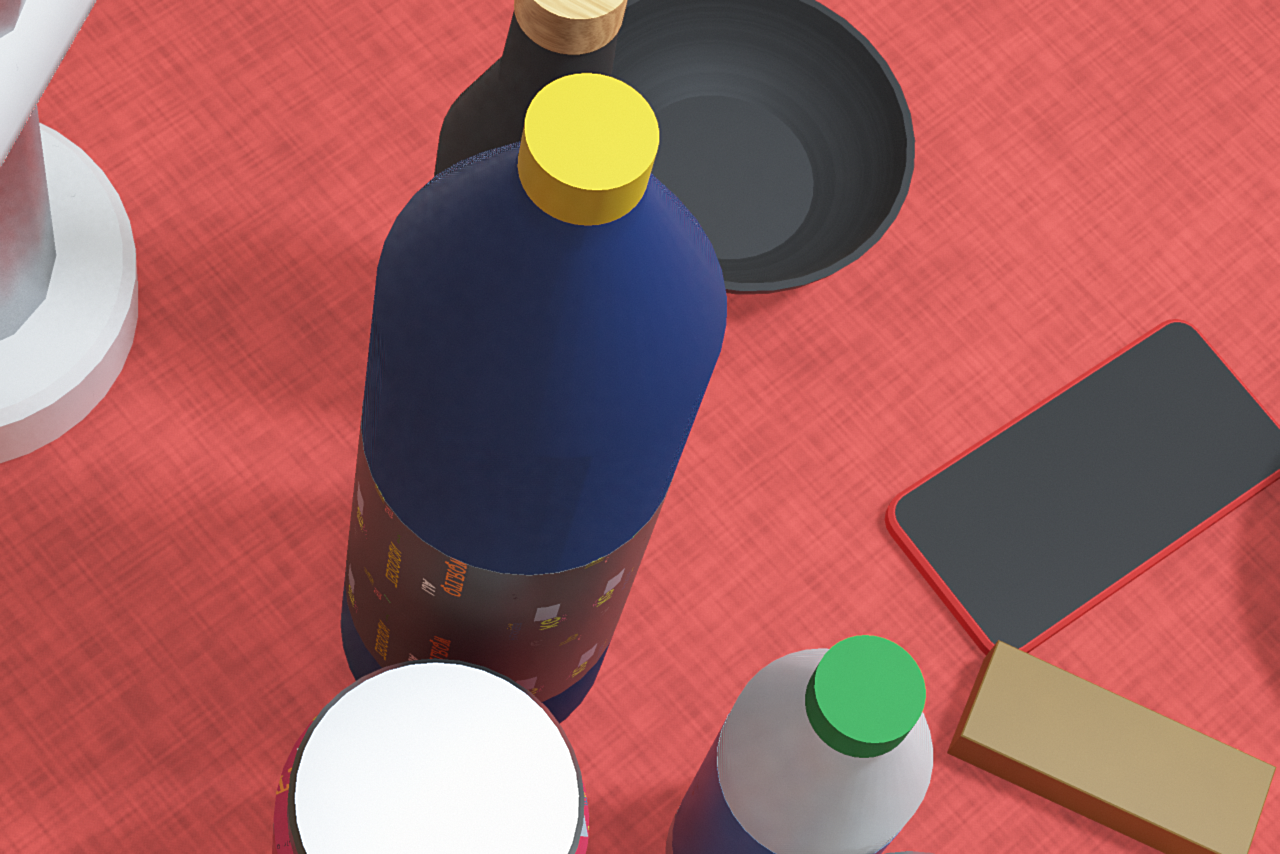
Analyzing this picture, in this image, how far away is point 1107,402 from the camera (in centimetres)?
91.1

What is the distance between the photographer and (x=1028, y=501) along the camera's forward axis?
35.03 inches

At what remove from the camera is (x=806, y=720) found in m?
0.696

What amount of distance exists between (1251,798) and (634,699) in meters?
0.204

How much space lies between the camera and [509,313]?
0.602 meters

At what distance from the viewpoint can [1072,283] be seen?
939 millimetres

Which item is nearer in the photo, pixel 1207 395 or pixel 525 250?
pixel 525 250

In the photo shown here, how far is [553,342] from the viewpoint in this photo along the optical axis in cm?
60.4

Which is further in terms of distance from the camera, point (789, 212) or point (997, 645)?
point (789, 212)

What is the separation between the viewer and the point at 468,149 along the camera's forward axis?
74.8 centimetres

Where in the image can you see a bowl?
(771,131)

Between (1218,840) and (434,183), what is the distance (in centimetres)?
36.3

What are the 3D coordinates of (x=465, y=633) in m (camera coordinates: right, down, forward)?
(-0.050, 0.059, 0.738)

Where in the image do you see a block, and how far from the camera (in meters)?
(1109,757), 0.842 meters

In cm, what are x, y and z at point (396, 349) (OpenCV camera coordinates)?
(-5.9, -1.9, 62.7)

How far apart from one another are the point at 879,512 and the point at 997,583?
0.156ft

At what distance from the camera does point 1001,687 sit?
0.847m

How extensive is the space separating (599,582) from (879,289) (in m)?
0.247

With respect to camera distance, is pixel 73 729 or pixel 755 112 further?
pixel 755 112
